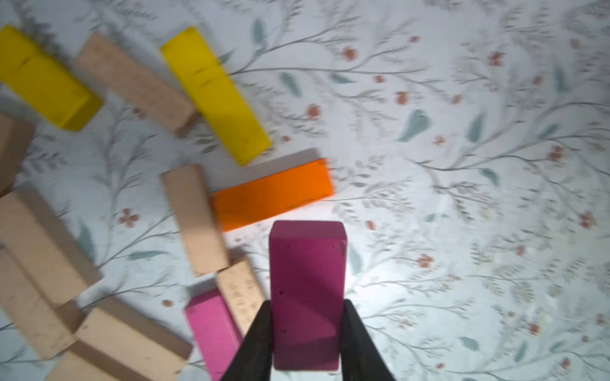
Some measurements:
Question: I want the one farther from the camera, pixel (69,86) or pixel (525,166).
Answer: Pixel (525,166)

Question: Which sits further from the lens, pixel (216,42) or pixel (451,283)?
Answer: Pixel (451,283)

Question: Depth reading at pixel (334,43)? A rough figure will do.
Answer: 17 cm

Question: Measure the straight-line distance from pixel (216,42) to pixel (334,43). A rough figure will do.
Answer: 9 cm

